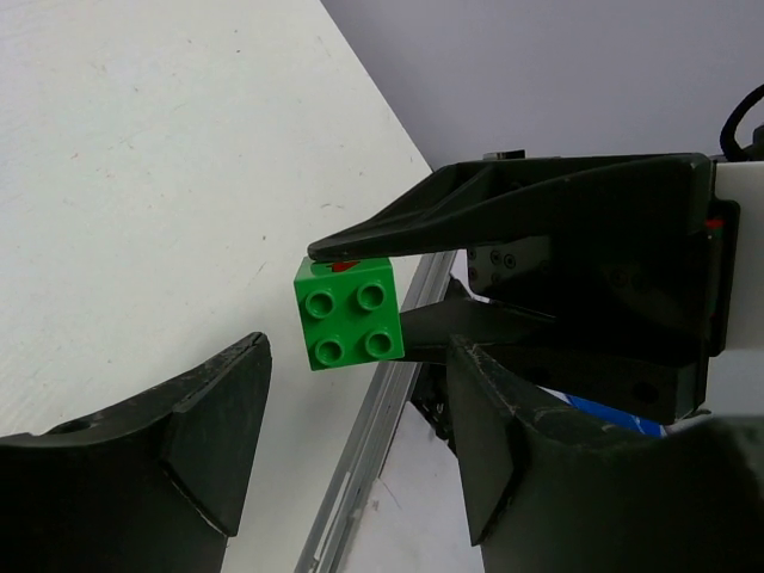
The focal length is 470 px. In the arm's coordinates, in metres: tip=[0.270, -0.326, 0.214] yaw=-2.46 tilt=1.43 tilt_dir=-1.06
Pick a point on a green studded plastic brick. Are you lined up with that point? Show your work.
Green studded plastic brick: pixel (346, 299)
Where the gripper would land if it went straight down: (347, 346)
Gap right in the image ≈ -0.006 m
Gap up in the image ≈ 0.014 m
Image right, in the arm's axes = (cos(yaw), sin(yaw)) = (cos(-2.46), sin(-2.46)) = (-0.777, -0.630)
Image up, in the arm's axes = (-sin(yaw), cos(yaw)) = (0.630, -0.777)
Move = gap right × image right + gap up × image up = -0.006 × (-0.777, -0.630) + 0.014 × (0.630, -0.777) = (0.013, -0.007) m
Goal = tip + move = (0.270, -0.326) + (0.013, -0.007) = (0.283, -0.333) m
Length of the move = √(0.013² + (-0.007)²) = 0.015 m
Lined up (within 0.02 m)? 0.015 < 0.02, so yes
